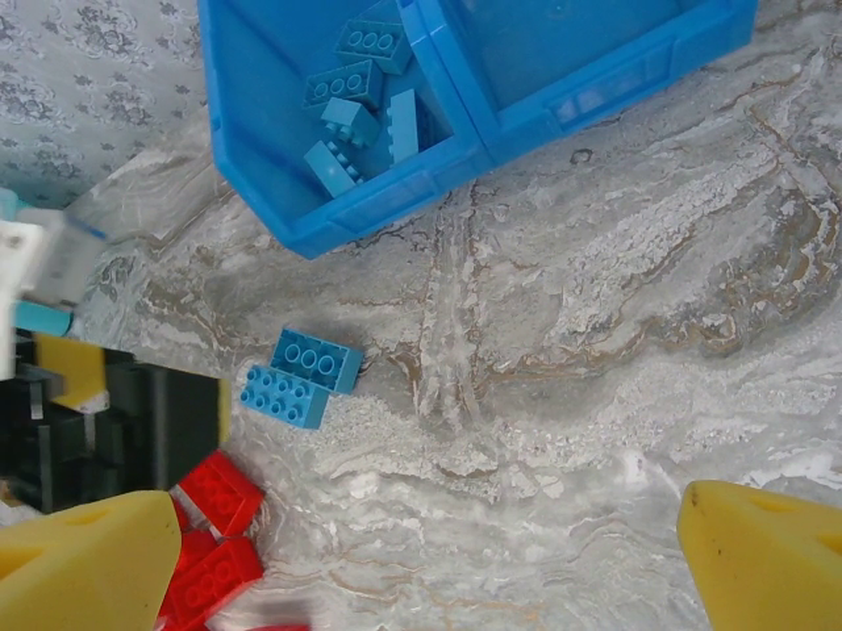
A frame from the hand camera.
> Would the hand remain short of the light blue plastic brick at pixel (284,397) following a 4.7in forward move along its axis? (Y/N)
Y
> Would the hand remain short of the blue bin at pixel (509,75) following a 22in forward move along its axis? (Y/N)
N
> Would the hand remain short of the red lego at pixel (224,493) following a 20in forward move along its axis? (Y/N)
N
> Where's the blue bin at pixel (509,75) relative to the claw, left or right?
right
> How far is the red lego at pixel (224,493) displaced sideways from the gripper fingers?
left: 14.3cm
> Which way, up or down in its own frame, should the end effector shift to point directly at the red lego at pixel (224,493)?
down
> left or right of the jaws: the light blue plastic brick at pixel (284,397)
left
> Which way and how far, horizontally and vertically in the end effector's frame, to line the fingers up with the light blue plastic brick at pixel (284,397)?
left: 9.9cm, down: 13.7cm
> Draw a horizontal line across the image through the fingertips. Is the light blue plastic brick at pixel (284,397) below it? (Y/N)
N
